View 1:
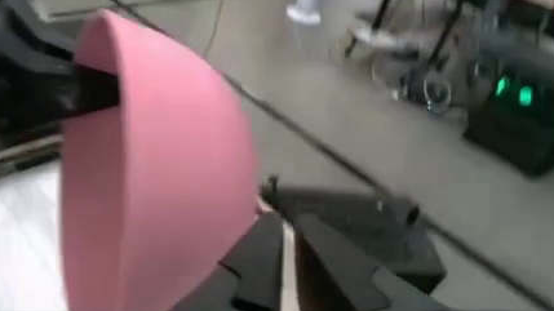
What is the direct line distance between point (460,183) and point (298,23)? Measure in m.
~2.00m
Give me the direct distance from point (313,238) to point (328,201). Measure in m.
~0.92m
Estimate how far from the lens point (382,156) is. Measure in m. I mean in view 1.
~2.16m
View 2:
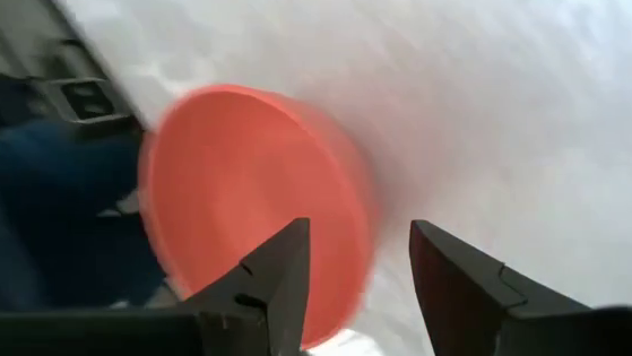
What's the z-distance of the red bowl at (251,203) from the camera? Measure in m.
~0.26m
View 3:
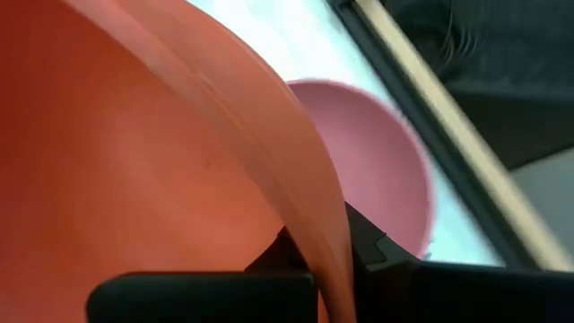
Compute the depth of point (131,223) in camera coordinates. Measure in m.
~0.14m
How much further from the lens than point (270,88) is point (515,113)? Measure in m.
~0.46m
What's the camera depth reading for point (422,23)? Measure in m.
~0.55m
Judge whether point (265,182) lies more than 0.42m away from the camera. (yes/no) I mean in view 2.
no
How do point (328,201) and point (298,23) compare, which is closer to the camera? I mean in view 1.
point (328,201)
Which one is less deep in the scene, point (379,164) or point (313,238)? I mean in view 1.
point (313,238)
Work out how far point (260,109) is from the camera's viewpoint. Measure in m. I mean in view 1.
~2.37m
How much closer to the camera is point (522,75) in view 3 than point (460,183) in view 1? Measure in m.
1.57m
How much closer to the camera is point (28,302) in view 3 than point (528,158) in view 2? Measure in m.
0.06m
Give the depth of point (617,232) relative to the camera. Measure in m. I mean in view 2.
~0.17m
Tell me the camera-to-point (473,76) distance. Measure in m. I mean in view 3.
~0.54m
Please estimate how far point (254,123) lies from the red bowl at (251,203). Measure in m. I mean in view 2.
~0.06m
